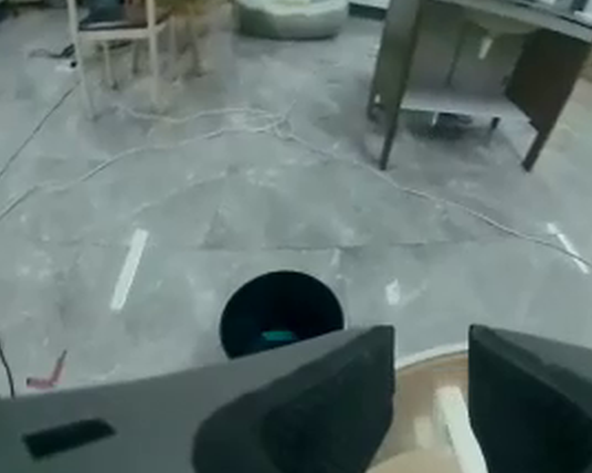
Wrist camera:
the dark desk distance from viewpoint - 1252 millimetres
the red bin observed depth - not in frame
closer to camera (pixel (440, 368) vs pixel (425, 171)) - pixel (440, 368)
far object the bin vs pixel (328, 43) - pixel (328, 43)
